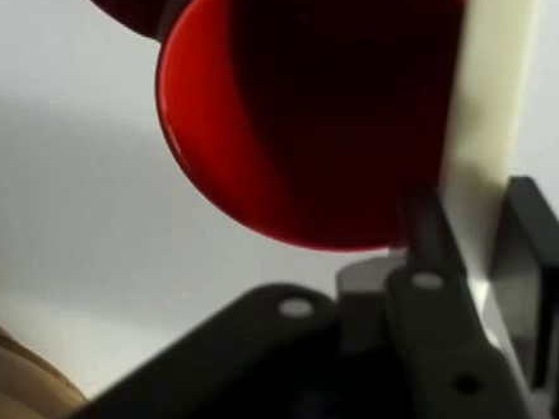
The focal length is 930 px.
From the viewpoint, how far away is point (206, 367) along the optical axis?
110 mm

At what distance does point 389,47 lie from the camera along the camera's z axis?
1.048ft

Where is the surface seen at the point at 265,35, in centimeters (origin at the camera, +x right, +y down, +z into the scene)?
(-0.5, -5.8, 30.7)

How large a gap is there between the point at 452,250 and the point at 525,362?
22 mm

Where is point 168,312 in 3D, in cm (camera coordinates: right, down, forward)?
(-5.1, 4.7, 44.1)

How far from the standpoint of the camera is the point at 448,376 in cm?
10.1

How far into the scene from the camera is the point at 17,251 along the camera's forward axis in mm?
437

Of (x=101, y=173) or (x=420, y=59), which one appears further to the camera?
(x=101, y=173)

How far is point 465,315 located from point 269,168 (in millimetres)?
155

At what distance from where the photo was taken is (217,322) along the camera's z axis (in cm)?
12.0

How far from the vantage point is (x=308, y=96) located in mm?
302

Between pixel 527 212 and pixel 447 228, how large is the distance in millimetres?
15

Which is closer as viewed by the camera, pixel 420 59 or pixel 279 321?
pixel 279 321

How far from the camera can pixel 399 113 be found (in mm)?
288

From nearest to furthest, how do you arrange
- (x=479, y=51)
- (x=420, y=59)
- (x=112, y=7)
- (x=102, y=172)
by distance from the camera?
1. (x=479, y=51)
2. (x=112, y=7)
3. (x=420, y=59)
4. (x=102, y=172)

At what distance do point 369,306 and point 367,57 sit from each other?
0.650 ft

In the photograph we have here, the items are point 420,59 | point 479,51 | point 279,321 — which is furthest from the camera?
point 420,59

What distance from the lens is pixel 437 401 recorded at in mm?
96

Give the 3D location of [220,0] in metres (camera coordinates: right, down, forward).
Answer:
(-0.016, -0.058, 0.256)

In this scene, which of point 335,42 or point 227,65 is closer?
point 227,65

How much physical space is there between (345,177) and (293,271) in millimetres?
143

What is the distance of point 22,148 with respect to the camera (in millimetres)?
398
